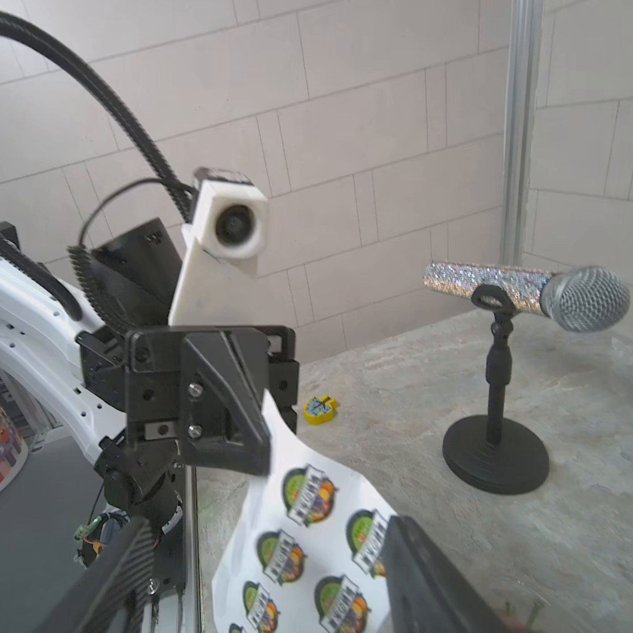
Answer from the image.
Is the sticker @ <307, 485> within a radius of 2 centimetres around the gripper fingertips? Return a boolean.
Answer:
false
